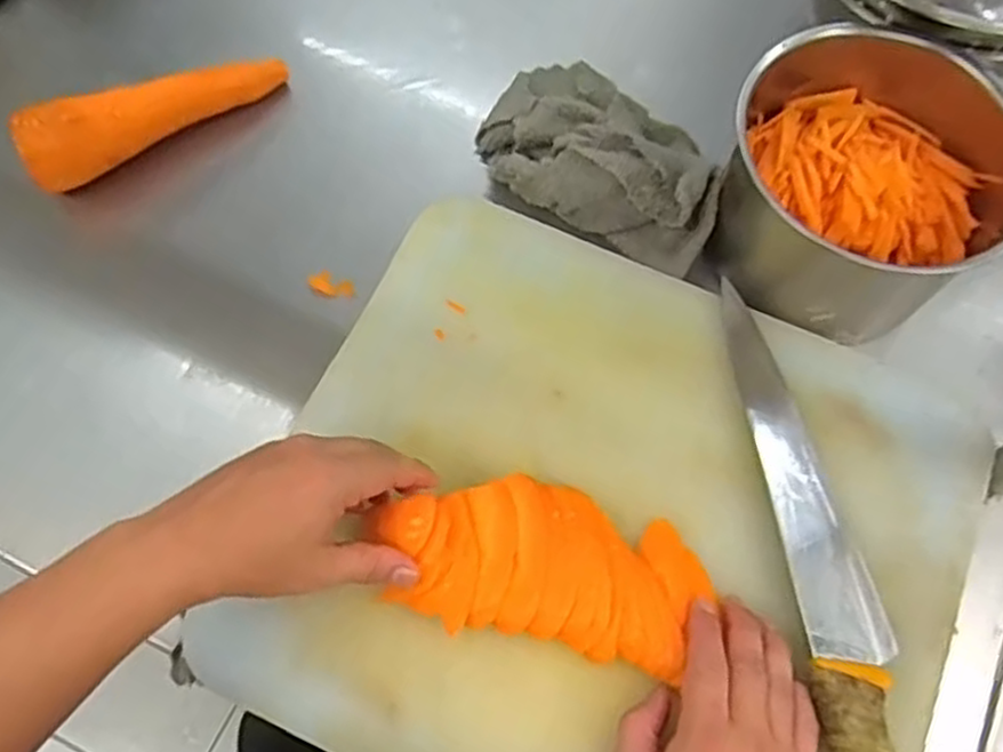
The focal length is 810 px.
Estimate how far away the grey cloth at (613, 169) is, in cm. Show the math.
Edge pixels: (496, 100), (706, 242)
True size ≈ 17.8 cm
Apparent size = √((706 − 496)² + (242 − 100)²) = 254 px
Depth = focal length × true size ÷ apparent size = 810 × 17.8 ÷ 254 = 56.8 cm
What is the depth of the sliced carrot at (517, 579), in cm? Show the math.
Edge pixels: (366, 516), (713, 598)
True size ≈ 19.6 cm
Apparent size = √((713 − 366)² + (598 − 516)²) = 357 px
Depth = focal length × true size ÷ apparent size = 810 × 19.6 ÷ 357 = 44.5 cm
